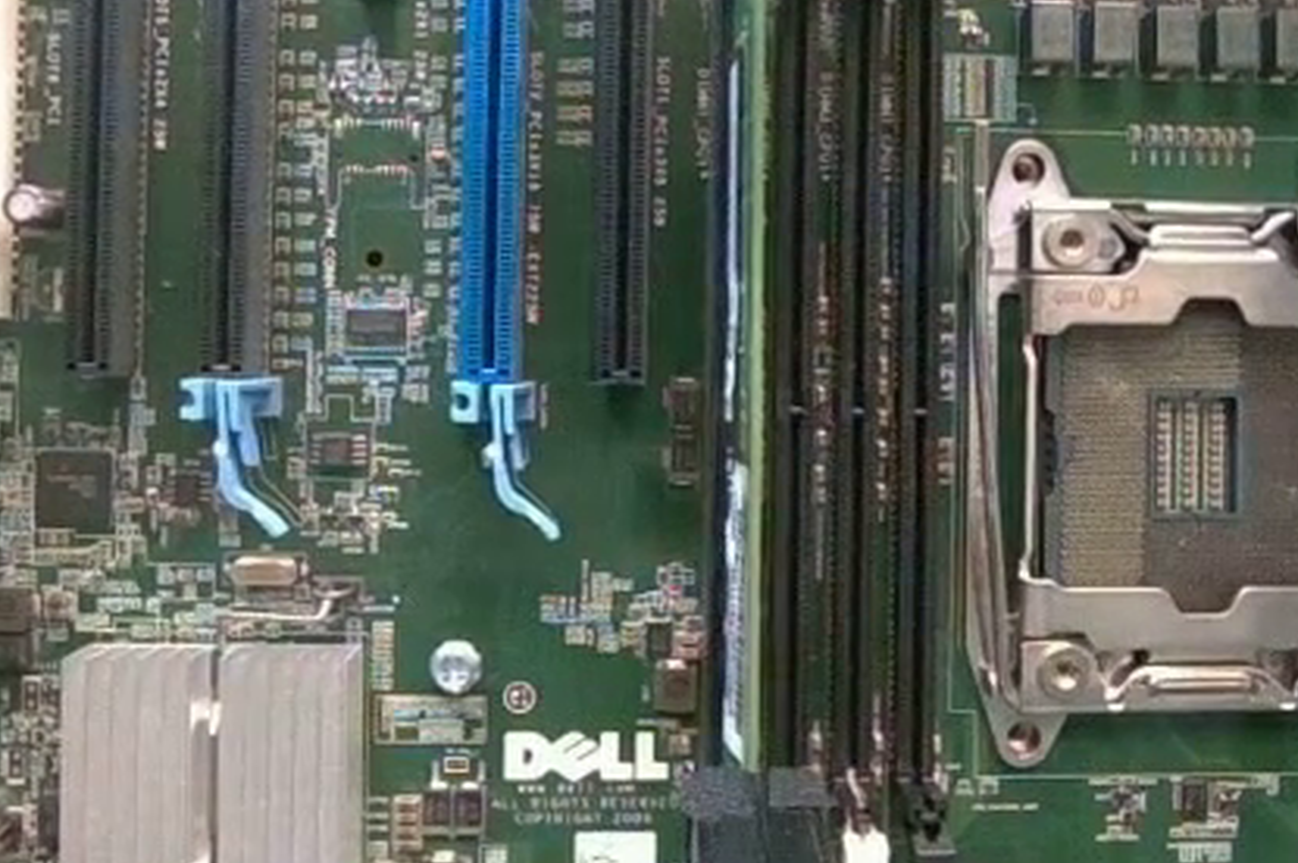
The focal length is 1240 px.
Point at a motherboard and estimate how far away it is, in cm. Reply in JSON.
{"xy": [602, 201], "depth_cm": 20.1}
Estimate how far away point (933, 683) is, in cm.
20.2
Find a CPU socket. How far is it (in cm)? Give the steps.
Pixel: (1199, 492)
Edges: (1208, 204), (1208, 711)
Apparent span = 711 − 204 = 507 px
Real span ≈ 8.5 cm
Depth = focal length × real span ÷ apparent span = 1240 × 8.5 ÷ 507 = 20.8 cm
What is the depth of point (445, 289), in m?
0.20
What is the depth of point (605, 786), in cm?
20.3
